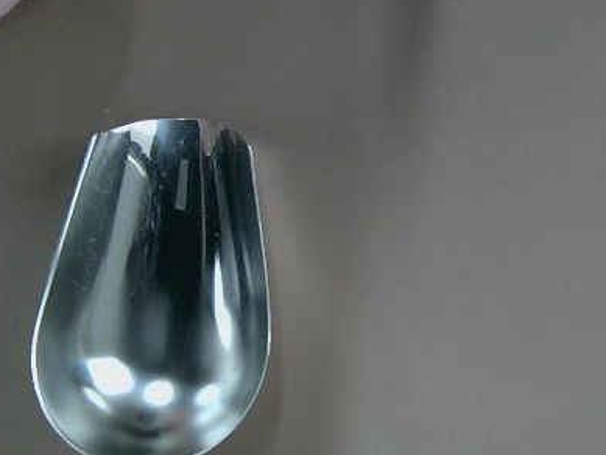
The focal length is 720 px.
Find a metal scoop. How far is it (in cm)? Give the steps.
Location: (150, 351)
Opposite edges: (33, 337), (256, 393)
Size in the image = √((256 - 33)² + (393 - 337)²) = 230 px
Actual size ≈ 9.3 cm
Distance from the camera = focal length · actual size / size in the image = 720 · 9.3 / 230 = 29.1 cm
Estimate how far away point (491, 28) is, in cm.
31.1
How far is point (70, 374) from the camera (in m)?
0.288
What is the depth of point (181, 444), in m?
0.290
